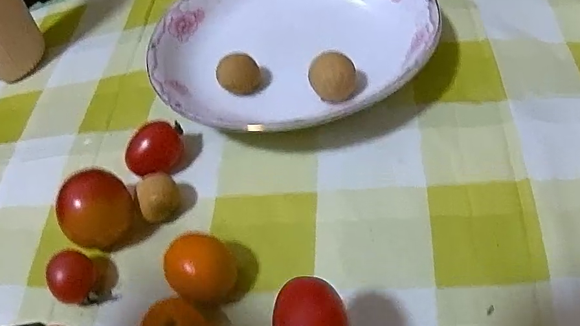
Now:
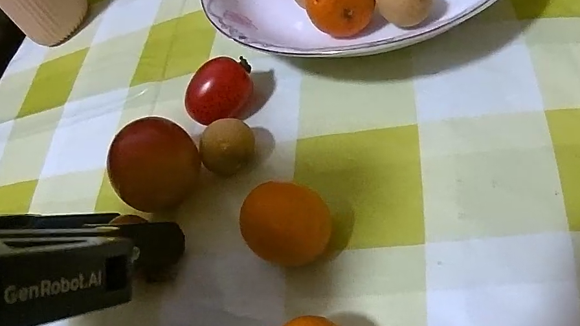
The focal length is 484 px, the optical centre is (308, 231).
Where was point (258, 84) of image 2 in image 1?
[188, 146]
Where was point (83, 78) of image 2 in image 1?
[36, 119]
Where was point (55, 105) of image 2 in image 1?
[9, 141]
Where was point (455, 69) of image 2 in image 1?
[355, 146]
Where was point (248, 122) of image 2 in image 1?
[176, 178]
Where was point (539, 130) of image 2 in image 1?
[419, 203]
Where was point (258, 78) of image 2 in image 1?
[188, 140]
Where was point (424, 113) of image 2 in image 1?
[323, 183]
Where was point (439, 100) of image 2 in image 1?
[338, 172]
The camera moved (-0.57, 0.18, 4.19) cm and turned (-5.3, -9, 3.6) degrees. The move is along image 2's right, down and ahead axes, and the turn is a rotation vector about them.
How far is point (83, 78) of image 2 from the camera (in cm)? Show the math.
Match in image 1: (36, 119)
Lens distortion: too large to triangulate
Depth by eye ~ 29.4 cm
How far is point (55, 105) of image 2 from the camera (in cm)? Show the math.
Match in image 1: (9, 141)
Lens distortion: too large to triangulate
Depth by eye ~ 29.1 cm
